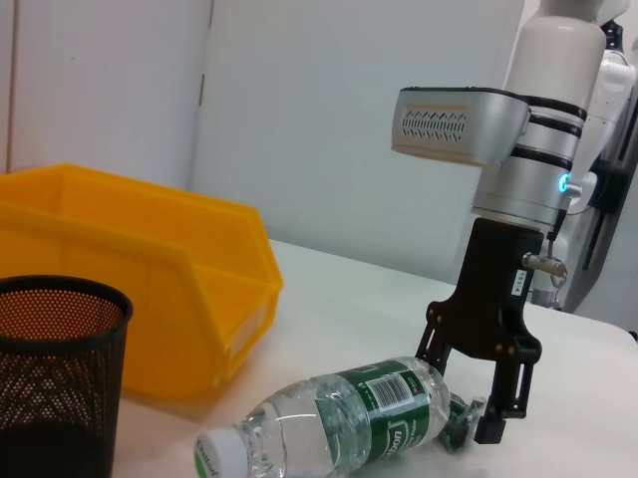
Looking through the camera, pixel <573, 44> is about 369 millimeters away.
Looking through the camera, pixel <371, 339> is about 599 millimeters away.
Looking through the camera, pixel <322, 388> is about 375 millimeters away.
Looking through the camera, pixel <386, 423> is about 378 millimeters away.
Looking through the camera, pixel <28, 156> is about 516 millimeters away.
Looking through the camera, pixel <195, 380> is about 411 millimeters away.
